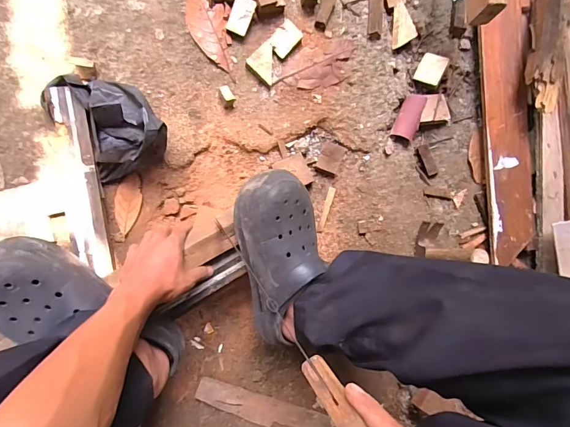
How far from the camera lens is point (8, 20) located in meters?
0.648

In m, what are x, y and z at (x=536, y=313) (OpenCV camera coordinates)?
(0.210, 0.084, 0.311)

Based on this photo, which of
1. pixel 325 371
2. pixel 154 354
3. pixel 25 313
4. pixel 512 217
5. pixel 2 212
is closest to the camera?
pixel 325 371

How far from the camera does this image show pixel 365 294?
1.461 ft

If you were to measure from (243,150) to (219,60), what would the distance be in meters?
0.164

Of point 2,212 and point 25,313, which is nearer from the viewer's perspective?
point 25,313

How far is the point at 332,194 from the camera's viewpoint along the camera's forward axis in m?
0.724

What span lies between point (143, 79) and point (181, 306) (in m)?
0.401

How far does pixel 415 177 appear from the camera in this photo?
749mm

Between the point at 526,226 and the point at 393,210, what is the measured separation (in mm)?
256

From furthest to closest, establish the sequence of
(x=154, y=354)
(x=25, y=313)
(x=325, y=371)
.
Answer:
(x=154, y=354), (x=25, y=313), (x=325, y=371)

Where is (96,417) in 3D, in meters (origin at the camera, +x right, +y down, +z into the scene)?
(-0.139, 0.150, 0.264)

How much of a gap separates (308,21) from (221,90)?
0.219 metres

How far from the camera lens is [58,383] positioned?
256mm

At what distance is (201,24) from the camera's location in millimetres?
688

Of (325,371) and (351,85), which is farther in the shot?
(351,85)

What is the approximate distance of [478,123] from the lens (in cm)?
78.2

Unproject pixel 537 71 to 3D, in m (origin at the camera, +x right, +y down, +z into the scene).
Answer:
(0.445, -0.249, 0.688)

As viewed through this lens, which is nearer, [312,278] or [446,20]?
[312,278]

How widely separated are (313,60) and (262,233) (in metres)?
0.392

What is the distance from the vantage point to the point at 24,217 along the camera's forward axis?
1.992ft

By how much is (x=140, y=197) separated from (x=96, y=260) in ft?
0.433

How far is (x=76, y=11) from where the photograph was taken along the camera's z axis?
66.0 centimetres
